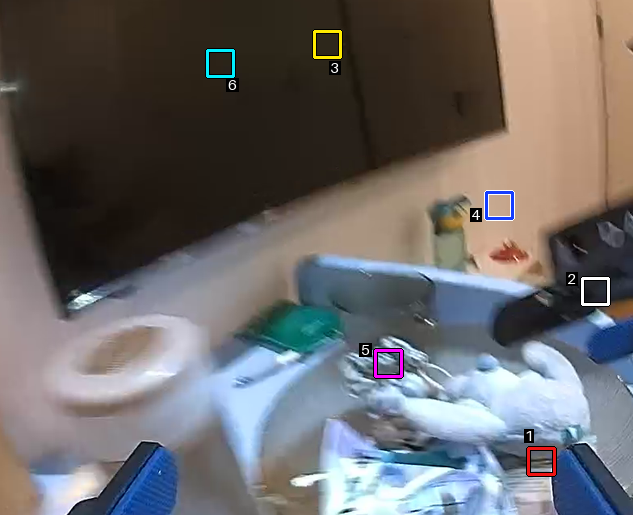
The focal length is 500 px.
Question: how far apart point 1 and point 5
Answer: roughly 0.168 meters

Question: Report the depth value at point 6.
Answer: roughly 0.476 meters

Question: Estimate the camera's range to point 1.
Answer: roughly 0.278 meters

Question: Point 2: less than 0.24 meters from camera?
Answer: yes

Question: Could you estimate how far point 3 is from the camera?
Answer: roughly 0.590 meters

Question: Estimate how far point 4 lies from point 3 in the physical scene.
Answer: roughly 0.854 meters

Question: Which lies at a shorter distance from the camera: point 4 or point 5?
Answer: point 5

